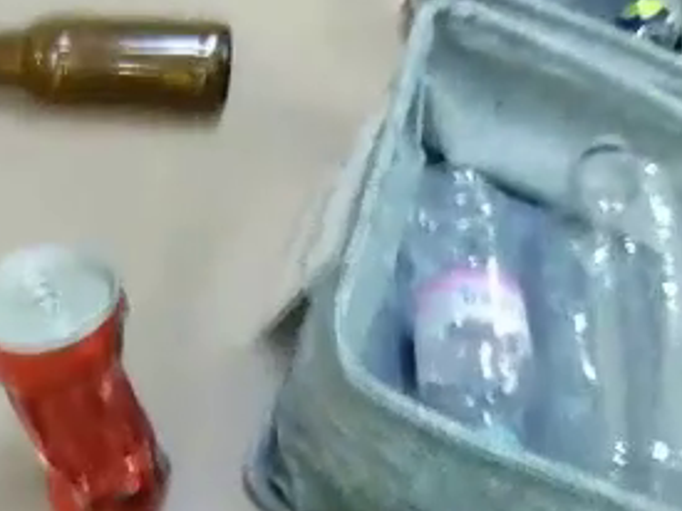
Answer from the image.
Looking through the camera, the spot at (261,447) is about 39.5 centimeters away.
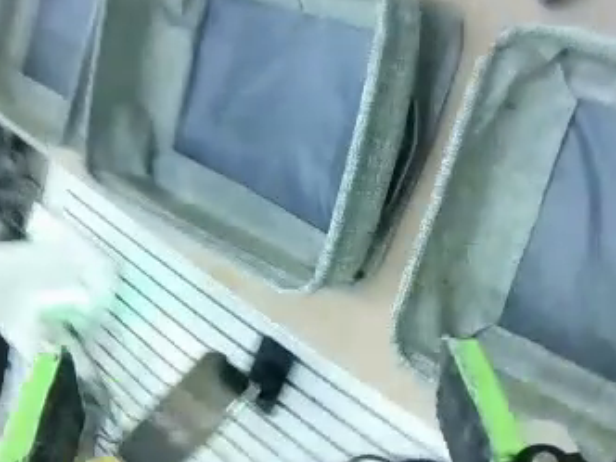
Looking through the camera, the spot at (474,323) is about 44.5 centimeters away.
